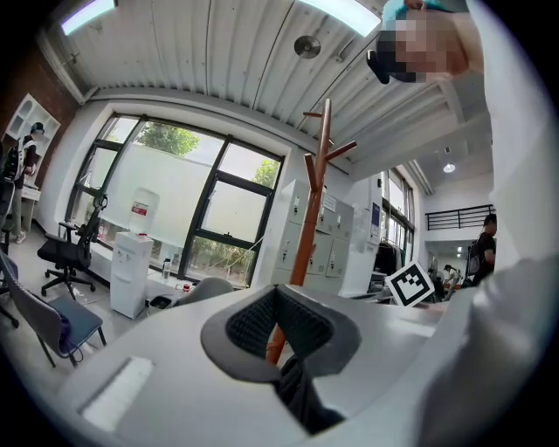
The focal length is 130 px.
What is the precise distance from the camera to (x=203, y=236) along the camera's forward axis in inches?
63.03

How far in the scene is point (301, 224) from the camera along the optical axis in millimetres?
1279

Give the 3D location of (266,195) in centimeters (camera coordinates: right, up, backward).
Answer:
(-15.3, 38.0, -195.7)

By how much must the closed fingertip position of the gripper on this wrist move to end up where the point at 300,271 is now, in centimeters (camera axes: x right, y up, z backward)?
(4.3, -5.8, -16.6)

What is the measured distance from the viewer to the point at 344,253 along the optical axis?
145.2 centimetres

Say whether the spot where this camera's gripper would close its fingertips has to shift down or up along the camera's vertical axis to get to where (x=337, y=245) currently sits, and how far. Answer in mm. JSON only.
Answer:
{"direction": "down", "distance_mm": 229}

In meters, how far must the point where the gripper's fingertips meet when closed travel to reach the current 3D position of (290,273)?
1.179

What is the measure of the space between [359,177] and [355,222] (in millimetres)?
943

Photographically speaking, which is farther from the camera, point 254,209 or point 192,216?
point 254,209

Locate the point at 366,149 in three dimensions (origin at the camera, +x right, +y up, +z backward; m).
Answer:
(1.490, 1.194, -1.792)

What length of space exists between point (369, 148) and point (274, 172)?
5.414 feet

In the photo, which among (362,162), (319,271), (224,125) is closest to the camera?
(319,271)

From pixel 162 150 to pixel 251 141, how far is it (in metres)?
1.416

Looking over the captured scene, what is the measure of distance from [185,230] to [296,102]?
2.246 metres

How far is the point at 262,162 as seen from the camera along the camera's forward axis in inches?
79.77

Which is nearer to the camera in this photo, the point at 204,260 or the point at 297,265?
the point at 297,265

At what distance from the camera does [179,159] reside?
1.560 m

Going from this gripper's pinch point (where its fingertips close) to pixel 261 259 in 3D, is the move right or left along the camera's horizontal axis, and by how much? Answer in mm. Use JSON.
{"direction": "left", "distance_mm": 215}

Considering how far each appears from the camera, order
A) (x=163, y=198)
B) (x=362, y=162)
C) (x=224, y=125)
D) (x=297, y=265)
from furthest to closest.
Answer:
(x=362, y=162) → (x=224, y=125) → (x=163, y=198) → (x=297, y=265)

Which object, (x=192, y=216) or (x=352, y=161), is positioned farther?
(x=352, y=161)

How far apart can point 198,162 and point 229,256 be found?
4.660 ft

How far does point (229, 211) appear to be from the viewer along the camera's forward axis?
5.760 feet

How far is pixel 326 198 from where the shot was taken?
4.620 feet

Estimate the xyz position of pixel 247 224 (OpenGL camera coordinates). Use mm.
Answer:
(-416, -51, -1834)

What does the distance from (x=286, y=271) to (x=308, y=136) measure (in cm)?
202.0

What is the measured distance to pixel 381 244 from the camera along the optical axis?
7.957ft

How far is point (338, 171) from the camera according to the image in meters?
2.185
